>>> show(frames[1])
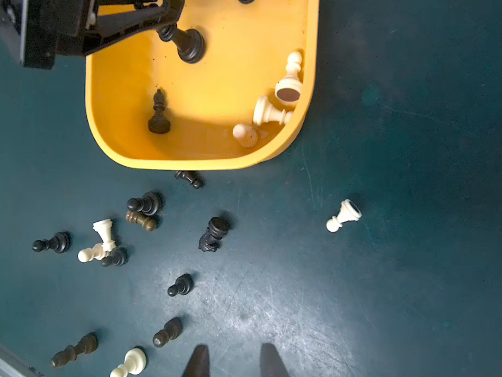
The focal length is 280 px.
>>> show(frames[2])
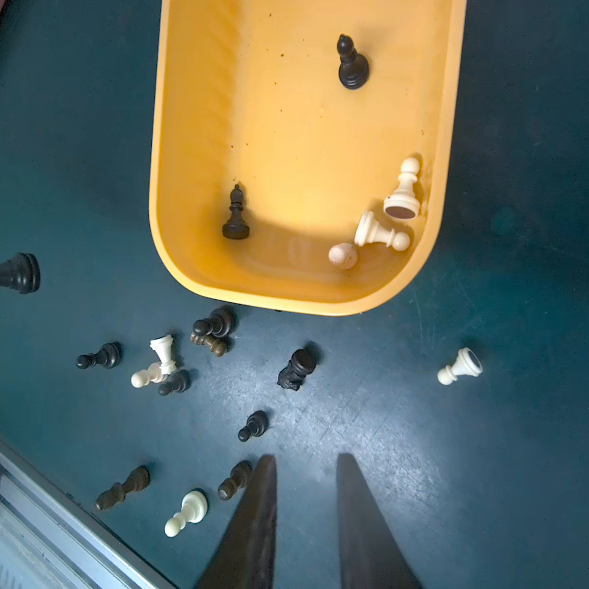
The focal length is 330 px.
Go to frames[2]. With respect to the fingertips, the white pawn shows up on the left side of the frame.
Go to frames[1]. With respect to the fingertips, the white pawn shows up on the left side of the frame.
